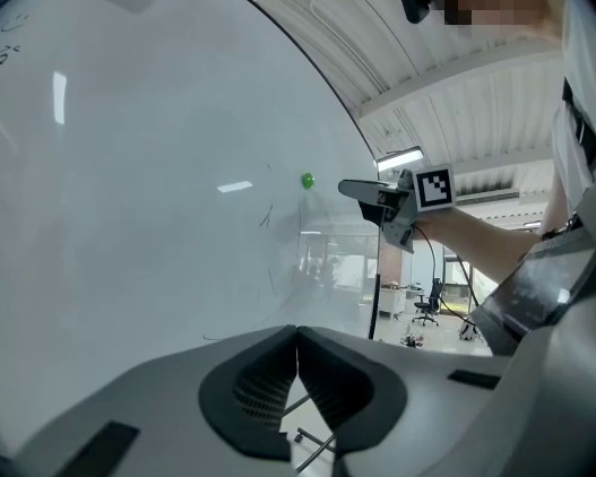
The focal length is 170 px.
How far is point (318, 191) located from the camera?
1.227 feet

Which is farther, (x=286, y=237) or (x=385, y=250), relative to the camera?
(x=385, y=250)

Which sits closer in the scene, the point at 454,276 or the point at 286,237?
the point at 286,237

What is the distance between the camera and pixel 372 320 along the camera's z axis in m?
0.728

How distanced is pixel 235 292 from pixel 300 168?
254 millimetres

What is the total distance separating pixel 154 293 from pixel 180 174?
0.130m

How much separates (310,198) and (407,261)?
6191mm

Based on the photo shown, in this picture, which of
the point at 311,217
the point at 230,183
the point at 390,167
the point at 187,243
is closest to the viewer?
the point at 187,243

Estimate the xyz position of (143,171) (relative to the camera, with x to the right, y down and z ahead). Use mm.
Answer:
(-157, -69, 130)

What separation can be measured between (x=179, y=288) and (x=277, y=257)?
0.499ft

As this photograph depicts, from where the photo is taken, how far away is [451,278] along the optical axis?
4244 mm

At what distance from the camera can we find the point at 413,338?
2500 millimetres

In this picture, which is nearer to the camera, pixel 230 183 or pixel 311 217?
pixel 230 183

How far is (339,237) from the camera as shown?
452 millimetres

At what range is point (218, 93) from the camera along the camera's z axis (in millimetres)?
187

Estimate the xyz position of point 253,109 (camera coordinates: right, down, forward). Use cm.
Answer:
(-7.2, -21.3, 23.6)

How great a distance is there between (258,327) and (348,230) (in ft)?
1.223

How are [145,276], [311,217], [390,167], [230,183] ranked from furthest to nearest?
[390,167] → [311,217] → [230,183] → [145,276]

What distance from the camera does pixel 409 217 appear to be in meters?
0.247

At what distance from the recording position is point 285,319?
286 mm

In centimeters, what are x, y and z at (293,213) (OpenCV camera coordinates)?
(-0.8, -4.6, 30.7)

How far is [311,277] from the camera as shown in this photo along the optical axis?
0.347 metres

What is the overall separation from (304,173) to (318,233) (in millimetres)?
131
